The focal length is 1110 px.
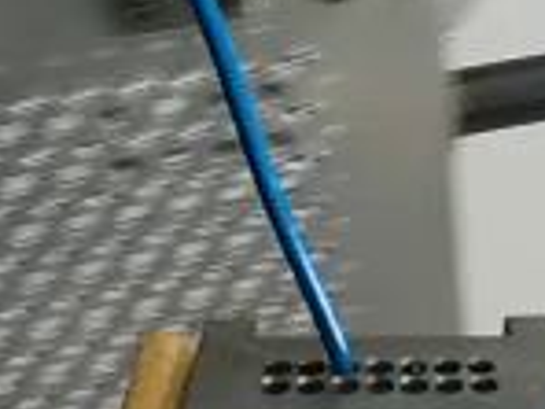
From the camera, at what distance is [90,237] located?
435 millimetres

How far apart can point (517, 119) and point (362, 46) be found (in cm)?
8.6

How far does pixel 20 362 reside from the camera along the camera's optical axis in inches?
17.57

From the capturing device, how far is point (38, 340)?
1.458ft

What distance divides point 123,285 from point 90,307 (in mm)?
16

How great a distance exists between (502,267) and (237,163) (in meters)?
0.14

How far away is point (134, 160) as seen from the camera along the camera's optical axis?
0.43 meters

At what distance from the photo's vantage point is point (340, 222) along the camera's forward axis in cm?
44.5

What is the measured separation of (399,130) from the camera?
0.44 metres

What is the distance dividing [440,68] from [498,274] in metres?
0.12

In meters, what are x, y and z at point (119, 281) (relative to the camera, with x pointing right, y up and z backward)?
(-0.060, -0.030, -0.442)

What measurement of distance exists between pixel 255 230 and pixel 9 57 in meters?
0.11

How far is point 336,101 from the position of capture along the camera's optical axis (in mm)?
431

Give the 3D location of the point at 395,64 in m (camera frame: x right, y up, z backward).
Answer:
(0.048, 0.054, -0.429)

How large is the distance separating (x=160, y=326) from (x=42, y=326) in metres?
0.04

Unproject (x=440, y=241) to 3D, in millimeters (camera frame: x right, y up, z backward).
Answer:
(69, -15, -453)

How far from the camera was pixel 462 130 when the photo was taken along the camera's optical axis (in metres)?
0.46

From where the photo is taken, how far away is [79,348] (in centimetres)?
44.8
